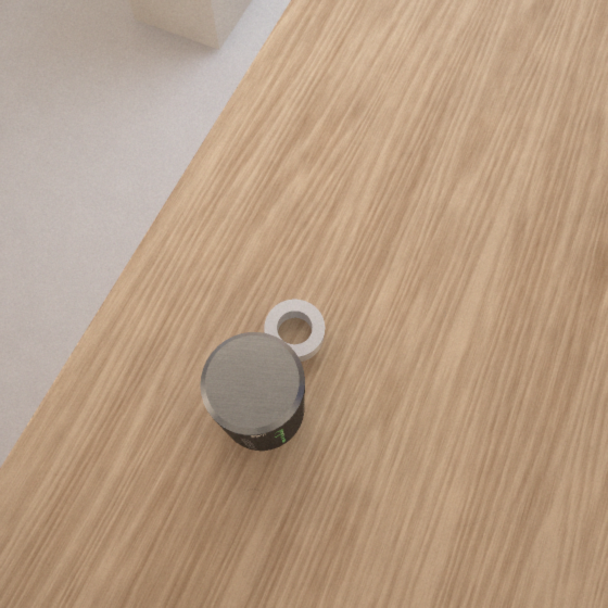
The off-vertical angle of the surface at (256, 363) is 90 deg.
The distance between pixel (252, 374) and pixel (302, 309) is 127 millimeters.
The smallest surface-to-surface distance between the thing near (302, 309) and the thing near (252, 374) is 11 millimeters.
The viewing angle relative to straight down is 21 deg.
